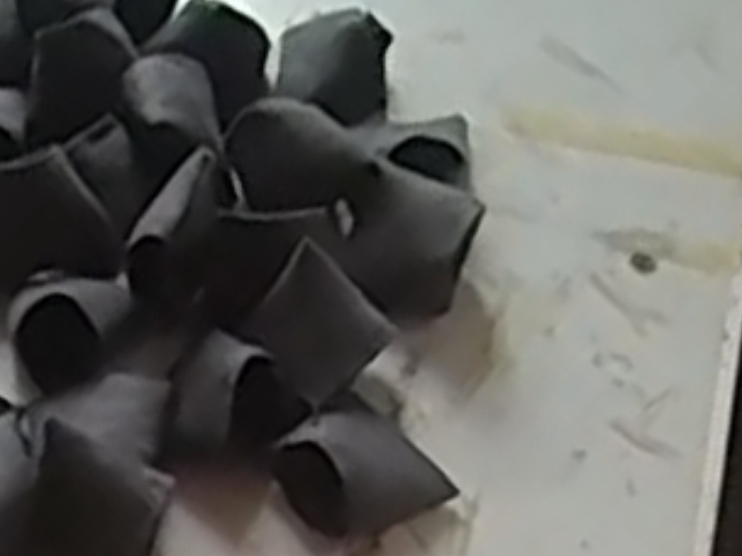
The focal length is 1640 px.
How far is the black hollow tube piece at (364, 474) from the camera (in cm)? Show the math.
Edge pixels: (313, 416), (394, 526)
Actual size ~ 3.7 cm
Apparent size = sqrt((394 - 313)**2 + (526 - 416)**2) = 137 px
Distance from the camera = focal length * actual size / apparent size = 1640 * 3.7 / 137 = 44.3 cm
